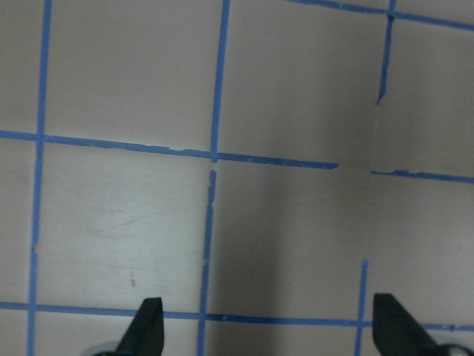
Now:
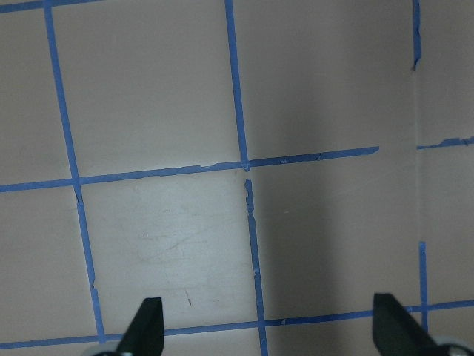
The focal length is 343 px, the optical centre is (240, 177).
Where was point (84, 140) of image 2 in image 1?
[59, 99]
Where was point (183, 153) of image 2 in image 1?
[155, 132]
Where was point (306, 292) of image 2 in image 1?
[249, 291]
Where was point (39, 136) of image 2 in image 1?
[12, 86]
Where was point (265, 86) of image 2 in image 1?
[247, 85]
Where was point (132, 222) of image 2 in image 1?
[89, 191]
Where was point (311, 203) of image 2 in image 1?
[269, 204]
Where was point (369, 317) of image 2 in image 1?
[306, 325]
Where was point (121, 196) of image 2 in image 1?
[84, 162]
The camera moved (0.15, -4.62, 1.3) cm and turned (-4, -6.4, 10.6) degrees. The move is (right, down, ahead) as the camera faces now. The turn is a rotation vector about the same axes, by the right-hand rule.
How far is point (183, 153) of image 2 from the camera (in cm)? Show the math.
Match in image 1: (155, 132)
Lens distortion: small
Without the rotation = (155, 132) rotated by (4, 6.4, -10.6) degrees = (185, 122)
Shift in y = 122 − 153 = -31 px
Pixels from centre = 122 − 177 = -55 px
Depth = (focal length × move down − pixels from centre × move ahead) / shift = (343 × (-4.62) − (-55) × 1.3) / (-31) = (-1584.66 − (-71.5)) / (-31) = -1513.16 / (-31) = 48.8 cm
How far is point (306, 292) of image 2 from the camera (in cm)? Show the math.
Match in image 1: (249, 291)
Lens distortion: small
Without the rotation = (249, 291) rotated by (4, 6.4, -10.6) degrees = (305, 259)
Shift in y = 259 − 292 = -33 px
Pixels from centre = 259 − 177 = 82 px
Depth = (focal length × move down − pixels from centre × move ahead) / shift = (343 × (-4.62) − 82 × 1.3) / (-33) = (-1584.66 − 106.6) / (-33) = -1691.26 / (-33) = 51.3 cm
